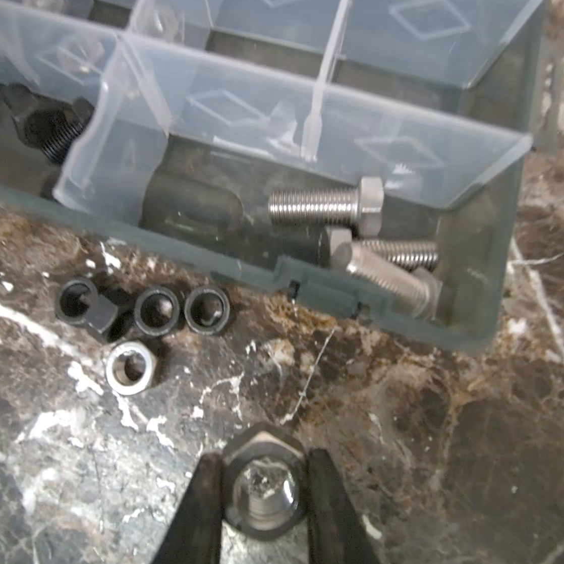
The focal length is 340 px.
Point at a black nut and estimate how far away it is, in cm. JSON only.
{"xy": [207, 308], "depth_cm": 16.0}
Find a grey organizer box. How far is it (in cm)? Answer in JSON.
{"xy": [382, 68], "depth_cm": 18.0}
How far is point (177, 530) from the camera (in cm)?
6.6
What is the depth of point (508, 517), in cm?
13.9
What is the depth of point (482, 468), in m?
0.143
